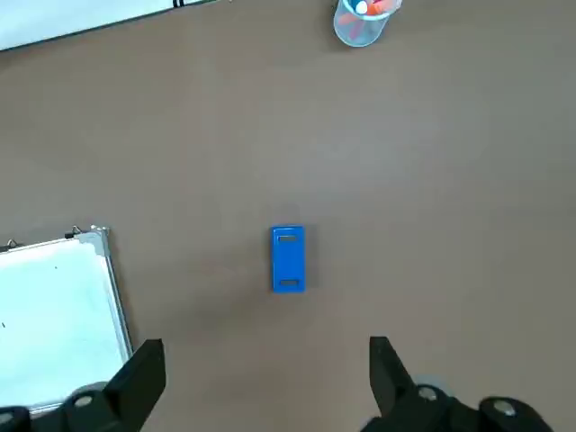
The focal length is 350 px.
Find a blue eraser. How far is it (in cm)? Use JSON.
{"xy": [289, 258], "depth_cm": 56.4}
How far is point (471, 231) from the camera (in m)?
0.588
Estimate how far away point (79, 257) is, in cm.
59.6
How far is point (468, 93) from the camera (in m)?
0.573
